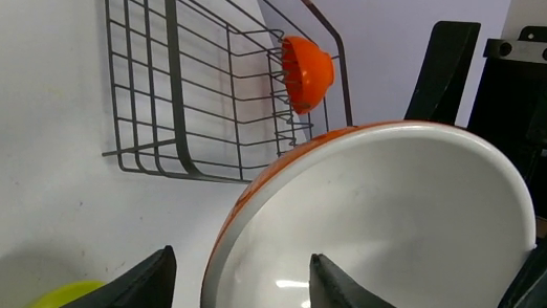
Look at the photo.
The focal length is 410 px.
the red-orange bowl at [308, 71] width (real) (cm): 7
the white bowl at [396, 231] camera range (cm): 16
